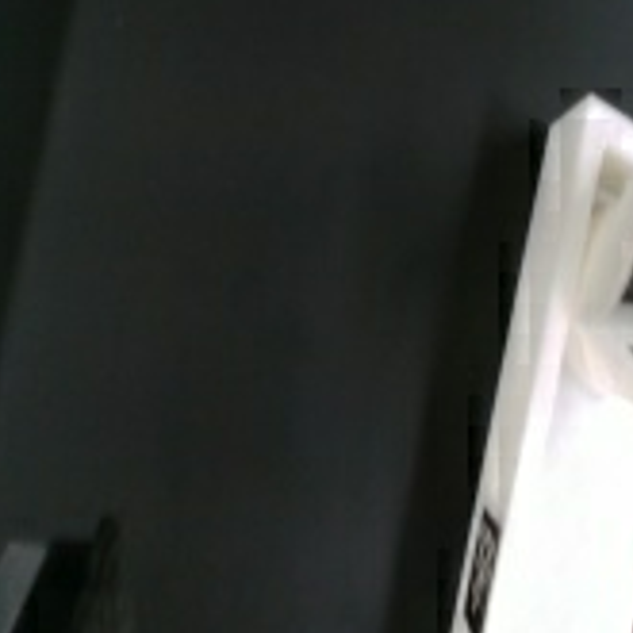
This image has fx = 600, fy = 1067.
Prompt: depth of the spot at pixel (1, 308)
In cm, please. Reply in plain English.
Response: Along the camera's viewing axis, the spot at pixel (1, 308) is 19.9 cm out.

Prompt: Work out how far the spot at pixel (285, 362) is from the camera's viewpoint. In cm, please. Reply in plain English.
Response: From the viewpoint of this photo, the spot at pixel (285, 362) is 19.7 cm away.

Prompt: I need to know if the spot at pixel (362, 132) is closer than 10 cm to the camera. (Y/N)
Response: N

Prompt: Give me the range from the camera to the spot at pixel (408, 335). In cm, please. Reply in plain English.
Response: The spot at pixel (408, 335) has a depth from the camera of 19.5 cm.

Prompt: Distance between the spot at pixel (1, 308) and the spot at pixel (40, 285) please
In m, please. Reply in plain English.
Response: The distance separating the spot at pixel (1, 308) and the spot at pixel (40, 285) is roughly 0.013 m.

